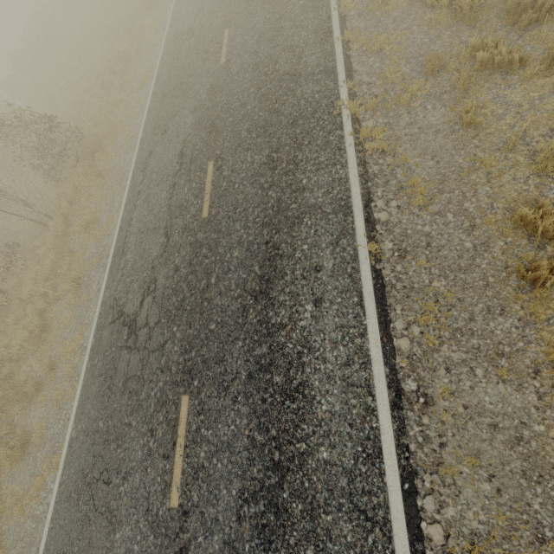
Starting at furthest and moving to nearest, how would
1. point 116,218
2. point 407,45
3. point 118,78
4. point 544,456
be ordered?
point 118,78
point 116,218
point 407,45
point 544,456

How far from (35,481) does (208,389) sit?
5.33m

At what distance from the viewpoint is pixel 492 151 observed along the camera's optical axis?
4.71 m

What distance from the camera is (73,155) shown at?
1200 cm

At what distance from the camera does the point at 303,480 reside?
162 inches

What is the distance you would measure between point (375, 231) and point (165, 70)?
1115 cm

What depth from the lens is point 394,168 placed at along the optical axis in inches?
213

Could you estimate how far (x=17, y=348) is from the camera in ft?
27.3

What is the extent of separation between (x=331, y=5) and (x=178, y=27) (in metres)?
7.53

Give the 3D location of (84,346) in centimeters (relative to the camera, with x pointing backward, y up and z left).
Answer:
(-768, -193, 534)

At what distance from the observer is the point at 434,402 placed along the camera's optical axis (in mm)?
3926

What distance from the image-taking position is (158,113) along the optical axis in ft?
32.5

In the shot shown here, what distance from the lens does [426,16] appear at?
20.7 ft

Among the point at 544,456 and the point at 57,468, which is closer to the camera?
the point at 544,456

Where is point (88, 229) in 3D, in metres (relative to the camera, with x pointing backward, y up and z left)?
(-9.52, 1.62, 6.47)

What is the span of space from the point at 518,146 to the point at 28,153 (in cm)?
1558

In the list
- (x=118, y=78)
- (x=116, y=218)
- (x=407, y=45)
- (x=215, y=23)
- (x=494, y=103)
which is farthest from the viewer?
(x=118, y=78)

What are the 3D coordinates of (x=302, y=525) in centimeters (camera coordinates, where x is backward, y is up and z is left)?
(-392, -353, -36)

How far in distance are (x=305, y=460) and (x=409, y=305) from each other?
287 cm

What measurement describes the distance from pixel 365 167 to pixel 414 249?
6.72 ft

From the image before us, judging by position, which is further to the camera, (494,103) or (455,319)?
(494,103)

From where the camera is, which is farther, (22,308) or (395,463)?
(22,308)

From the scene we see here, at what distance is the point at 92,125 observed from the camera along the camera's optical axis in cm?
1209
